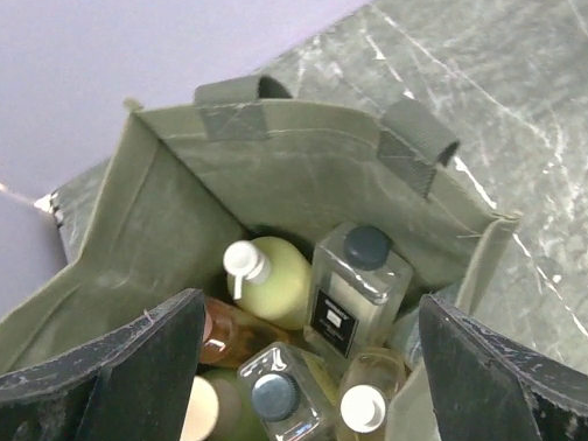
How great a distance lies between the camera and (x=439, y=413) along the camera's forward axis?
12.2cm

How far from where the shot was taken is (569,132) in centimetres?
50.5

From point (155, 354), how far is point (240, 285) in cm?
26.9

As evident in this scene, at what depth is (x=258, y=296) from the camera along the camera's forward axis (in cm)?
40.8

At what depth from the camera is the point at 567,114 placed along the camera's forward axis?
1.682 ft

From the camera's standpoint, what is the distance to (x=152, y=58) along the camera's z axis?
23.17 inches

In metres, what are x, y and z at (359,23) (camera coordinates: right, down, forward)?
(0.092, -0.274, 0.644)

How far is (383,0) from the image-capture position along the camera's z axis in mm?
647

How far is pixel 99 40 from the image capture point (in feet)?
1.772

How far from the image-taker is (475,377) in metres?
0.096

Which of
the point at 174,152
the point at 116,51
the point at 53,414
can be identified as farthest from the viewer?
the point at 116,51

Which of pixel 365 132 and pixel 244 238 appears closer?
pixel 365 132

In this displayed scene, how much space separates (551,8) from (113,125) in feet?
1.951

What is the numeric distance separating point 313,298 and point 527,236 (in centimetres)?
24.8

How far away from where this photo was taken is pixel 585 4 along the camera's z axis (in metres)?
0.557

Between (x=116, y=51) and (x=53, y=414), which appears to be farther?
(x=116, y=51)

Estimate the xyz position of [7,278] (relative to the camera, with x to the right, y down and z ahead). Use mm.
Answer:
(-348, 71, 564)

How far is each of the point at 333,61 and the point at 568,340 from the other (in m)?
0.449

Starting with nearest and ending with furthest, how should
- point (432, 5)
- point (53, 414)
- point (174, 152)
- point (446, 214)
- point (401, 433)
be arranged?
point (53, 414) → point (401, 433) → point (446, 214) → point (174, 152) → point (432, 5)

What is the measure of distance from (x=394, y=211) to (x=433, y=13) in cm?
43.6

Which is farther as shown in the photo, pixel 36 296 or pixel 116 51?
pixel 116 51

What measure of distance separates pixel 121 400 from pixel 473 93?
56.6cm

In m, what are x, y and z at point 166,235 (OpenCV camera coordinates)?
(-0.092, 0.011, 0.336)
